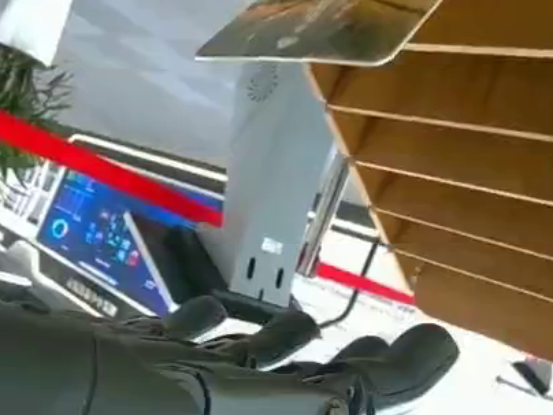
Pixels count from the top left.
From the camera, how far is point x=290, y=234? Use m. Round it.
about 1.4 m
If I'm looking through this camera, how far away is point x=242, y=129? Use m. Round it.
about 1.4 m
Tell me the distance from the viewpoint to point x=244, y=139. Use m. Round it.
about 1.4 m
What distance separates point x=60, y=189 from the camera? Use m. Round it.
about 9.3 m
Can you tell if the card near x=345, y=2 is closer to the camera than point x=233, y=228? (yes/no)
yes
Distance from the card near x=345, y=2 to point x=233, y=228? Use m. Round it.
about 1.2 m
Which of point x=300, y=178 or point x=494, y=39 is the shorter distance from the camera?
point x=494, y=39
